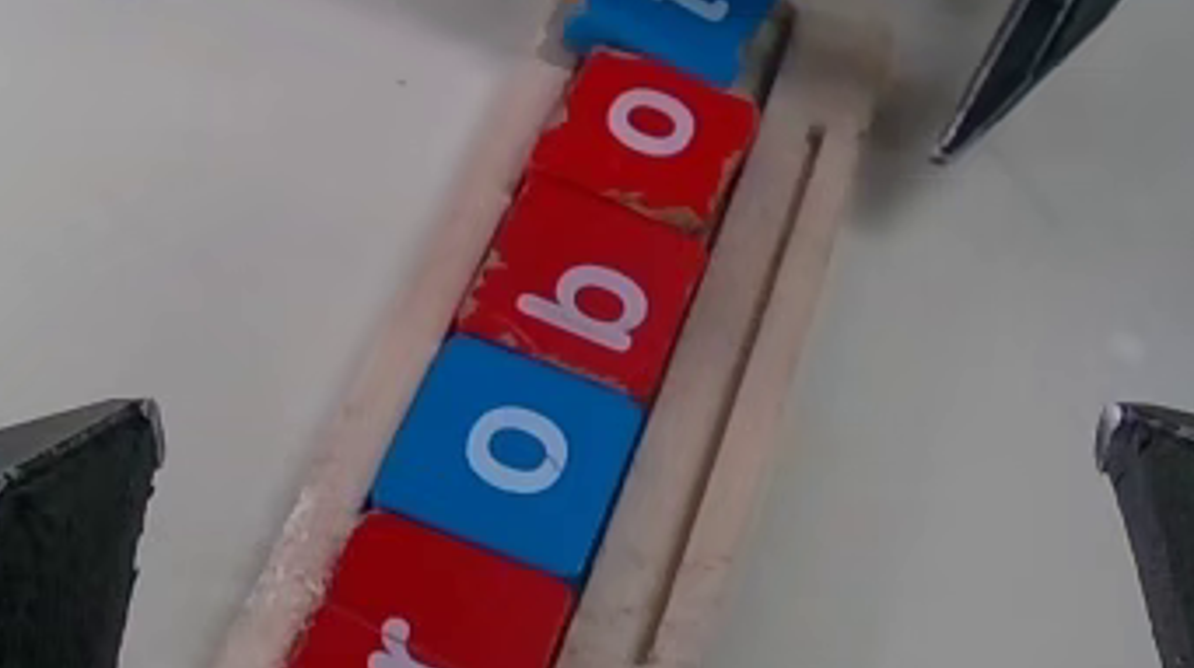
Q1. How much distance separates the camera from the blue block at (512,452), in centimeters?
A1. 19.7 cm or so.

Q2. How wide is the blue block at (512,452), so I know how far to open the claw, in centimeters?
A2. Probably around 3.2 cm.

